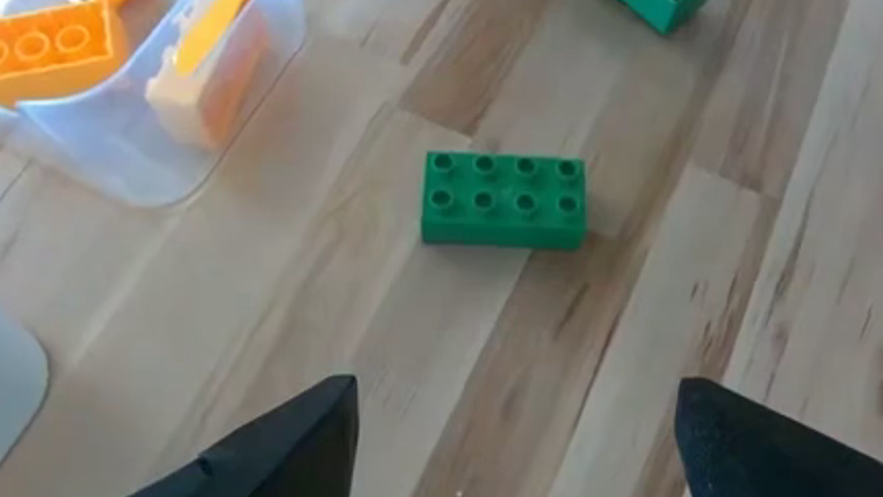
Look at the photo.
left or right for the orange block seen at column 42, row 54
left
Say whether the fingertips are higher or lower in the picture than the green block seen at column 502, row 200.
lower
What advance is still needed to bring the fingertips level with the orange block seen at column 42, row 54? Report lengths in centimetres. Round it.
19 centimetres
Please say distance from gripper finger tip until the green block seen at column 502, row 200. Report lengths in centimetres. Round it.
16 centimetres
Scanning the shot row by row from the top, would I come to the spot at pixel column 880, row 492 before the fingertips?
no
